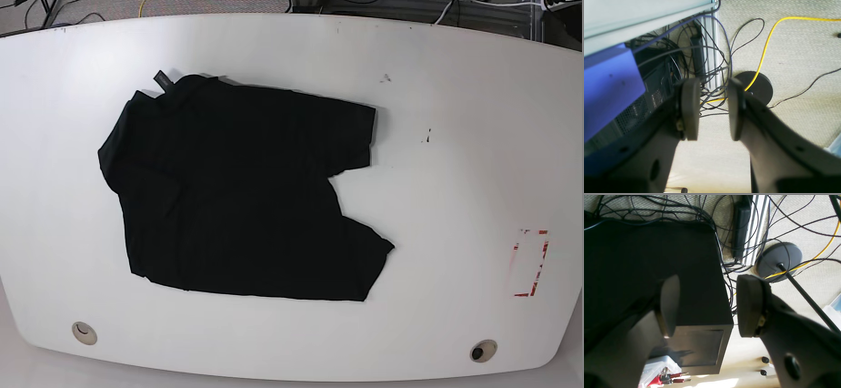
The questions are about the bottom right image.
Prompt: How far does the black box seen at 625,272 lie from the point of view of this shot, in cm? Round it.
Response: approx. 31 cm

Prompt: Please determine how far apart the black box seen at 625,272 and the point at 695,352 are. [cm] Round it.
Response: approx. 22 cm

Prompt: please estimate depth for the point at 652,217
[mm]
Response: approx. 552 mm

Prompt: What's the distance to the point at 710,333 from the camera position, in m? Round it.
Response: approx. 0.24 m

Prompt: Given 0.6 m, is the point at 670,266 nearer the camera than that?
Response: yep

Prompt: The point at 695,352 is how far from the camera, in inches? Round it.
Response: approx. 11 in

